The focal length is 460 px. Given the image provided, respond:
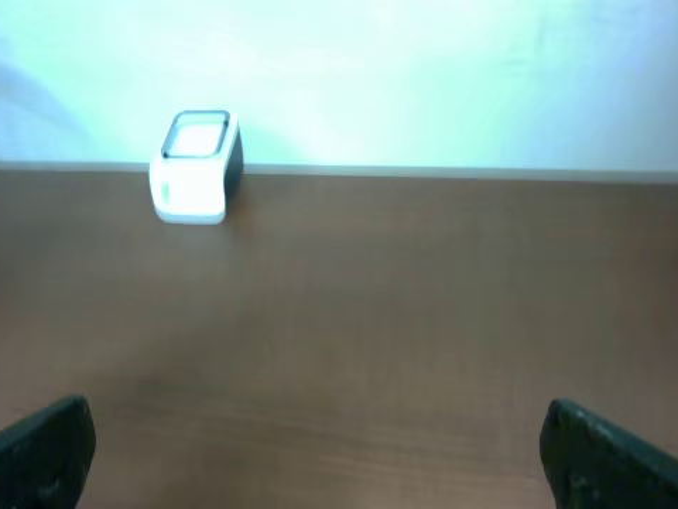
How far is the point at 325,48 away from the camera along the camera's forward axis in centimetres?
54.4

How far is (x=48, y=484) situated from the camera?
78mm

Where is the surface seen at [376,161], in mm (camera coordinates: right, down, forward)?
(50, -126, 626)

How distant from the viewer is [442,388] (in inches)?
13.52

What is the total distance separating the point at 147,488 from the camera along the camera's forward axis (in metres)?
0.285

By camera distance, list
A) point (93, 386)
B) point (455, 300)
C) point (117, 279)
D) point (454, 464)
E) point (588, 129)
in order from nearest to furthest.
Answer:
point (454, 464), point (93, 386), point (455, 300), point (117, 279), point (588, 129)

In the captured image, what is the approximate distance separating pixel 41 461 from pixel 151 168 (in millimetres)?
495

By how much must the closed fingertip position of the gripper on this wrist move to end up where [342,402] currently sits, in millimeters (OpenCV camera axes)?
(8, 73, 240)

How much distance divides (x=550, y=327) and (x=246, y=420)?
25.7 centimetres

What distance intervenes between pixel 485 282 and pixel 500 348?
0.271ft

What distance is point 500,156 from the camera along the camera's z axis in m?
0.601

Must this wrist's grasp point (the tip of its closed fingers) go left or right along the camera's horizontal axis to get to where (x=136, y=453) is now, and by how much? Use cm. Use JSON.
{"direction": "left", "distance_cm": 13.3}

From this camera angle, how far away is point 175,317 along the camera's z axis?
40.9 centimetres

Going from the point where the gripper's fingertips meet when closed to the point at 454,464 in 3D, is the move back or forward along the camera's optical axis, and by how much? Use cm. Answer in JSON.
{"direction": "forward", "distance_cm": 20.2}

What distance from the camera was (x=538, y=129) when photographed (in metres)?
0.574

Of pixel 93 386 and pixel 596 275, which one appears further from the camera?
pixel 596 275

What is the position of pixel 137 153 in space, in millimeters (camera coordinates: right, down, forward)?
(-298, -150, 662)

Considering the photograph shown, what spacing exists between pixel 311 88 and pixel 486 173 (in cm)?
25.3

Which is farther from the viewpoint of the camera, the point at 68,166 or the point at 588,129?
the point at 68,166

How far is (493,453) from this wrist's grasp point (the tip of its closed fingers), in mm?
251

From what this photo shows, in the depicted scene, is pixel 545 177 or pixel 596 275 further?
pixel 545 177

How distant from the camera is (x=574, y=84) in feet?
1.762

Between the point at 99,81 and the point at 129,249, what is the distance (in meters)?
0.268

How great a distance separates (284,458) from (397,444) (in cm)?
7.6

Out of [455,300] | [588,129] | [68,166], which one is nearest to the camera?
[455,300]

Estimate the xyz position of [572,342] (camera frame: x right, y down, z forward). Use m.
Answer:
(0.187, 0.071, 0.376)

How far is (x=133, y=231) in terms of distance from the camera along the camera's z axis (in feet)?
1.729
